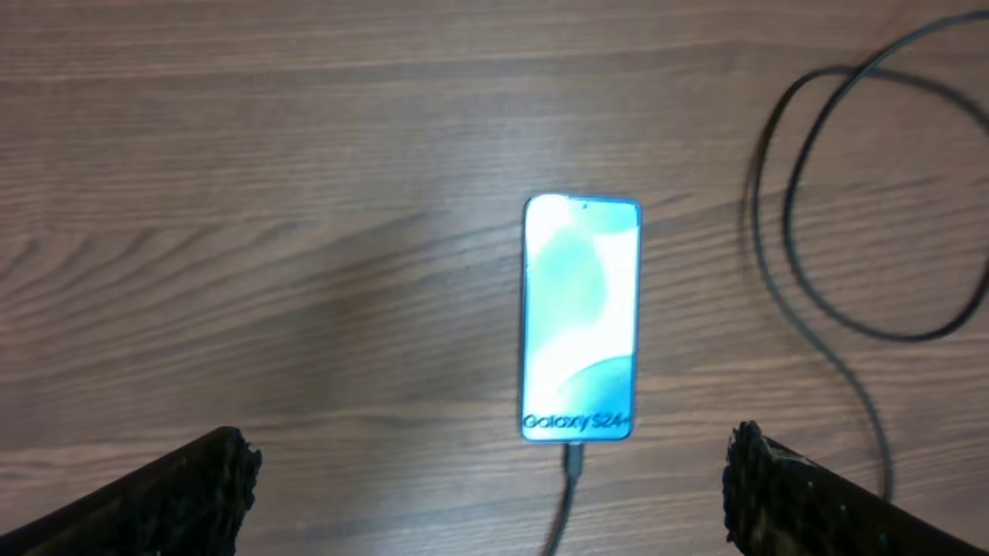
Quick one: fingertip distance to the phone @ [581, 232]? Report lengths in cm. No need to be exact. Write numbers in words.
twenty-four centimetres
